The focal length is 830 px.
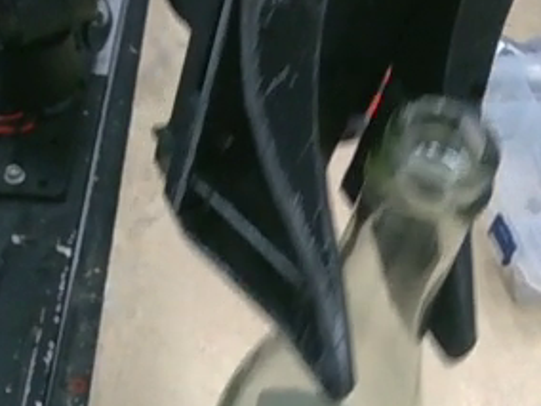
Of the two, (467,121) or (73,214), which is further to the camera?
(73,214)

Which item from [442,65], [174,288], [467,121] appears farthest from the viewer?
[174,288]

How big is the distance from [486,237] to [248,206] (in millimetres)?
363

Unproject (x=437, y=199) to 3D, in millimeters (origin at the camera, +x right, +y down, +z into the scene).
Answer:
(42, -1, 208)

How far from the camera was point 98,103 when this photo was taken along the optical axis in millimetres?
632

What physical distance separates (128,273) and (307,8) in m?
0.36

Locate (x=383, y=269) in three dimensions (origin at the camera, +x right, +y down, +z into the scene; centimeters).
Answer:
(3.1, 1.9, 22.8)

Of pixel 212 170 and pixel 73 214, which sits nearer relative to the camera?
pixel 212 170

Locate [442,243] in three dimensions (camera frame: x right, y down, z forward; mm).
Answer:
(46, 11, 220)

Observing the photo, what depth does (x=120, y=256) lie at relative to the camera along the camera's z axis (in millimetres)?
544

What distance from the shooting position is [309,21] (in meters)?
0.21

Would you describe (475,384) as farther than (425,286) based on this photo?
Yes

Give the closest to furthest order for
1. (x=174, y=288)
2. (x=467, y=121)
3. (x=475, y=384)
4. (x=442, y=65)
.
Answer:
(x=467, y=121), (x=442, y=65), (x=475, y=384), (x=174, y=288)

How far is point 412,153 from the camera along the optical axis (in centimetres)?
20.8

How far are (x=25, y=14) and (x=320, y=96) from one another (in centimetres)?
31.8

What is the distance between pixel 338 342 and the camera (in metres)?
0.23

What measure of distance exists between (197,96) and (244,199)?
0.108ft

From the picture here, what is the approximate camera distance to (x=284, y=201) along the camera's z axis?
22.5 cm

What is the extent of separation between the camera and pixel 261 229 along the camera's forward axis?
0.24 m

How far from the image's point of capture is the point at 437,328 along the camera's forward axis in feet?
0.84

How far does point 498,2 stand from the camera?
233mm

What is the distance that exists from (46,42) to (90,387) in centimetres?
23.0

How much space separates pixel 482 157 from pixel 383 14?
0.189 feet
